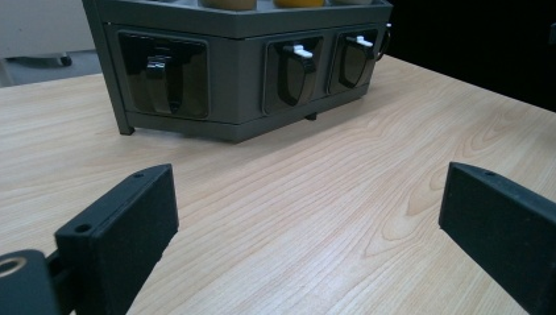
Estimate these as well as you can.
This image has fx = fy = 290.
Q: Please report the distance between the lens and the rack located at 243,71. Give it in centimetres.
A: 28.8 centimetres
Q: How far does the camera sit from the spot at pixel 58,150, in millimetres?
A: 292 millimetres
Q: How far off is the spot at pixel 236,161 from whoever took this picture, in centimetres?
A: 30.8 centimetres
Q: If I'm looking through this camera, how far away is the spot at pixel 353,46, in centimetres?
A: 37.0 centimetres
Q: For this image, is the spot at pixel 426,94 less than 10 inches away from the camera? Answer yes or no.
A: no
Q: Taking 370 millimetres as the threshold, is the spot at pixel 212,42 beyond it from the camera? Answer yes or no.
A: no
